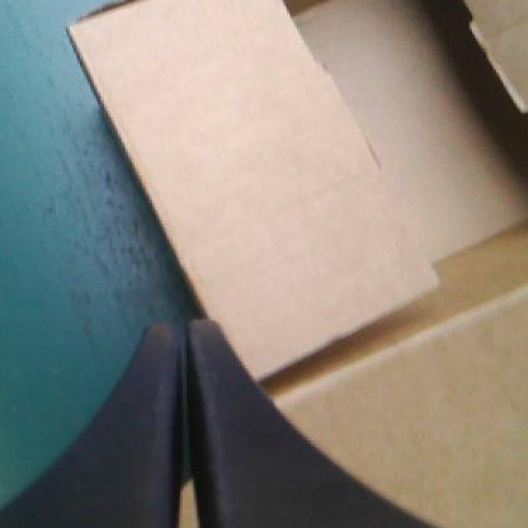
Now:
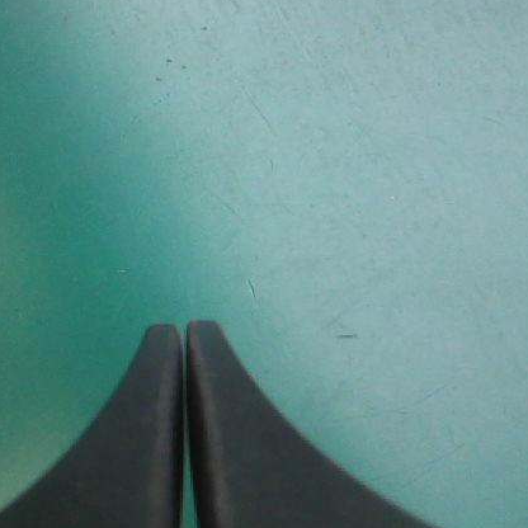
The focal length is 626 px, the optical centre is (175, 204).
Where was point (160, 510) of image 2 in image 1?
on the gripper
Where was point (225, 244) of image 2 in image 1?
out of view
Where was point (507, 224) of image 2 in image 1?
out of view
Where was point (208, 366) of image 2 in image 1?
on the gripper
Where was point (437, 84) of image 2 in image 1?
hidden
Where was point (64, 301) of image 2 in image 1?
out of view
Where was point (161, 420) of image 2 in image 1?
on the gripper
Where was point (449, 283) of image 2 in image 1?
out of view
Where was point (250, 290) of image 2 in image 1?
out of view
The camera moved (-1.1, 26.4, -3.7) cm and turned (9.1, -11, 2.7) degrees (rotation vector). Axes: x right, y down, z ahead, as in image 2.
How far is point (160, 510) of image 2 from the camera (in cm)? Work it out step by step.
Match in image 1: it moves with the camera, so can't triangulate
Estimated depth ≈ 6.3 cm
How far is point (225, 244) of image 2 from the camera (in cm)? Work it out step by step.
Match in image 1: out of view, so can't triangulate
Estimated depth ≈ 33.3 cm
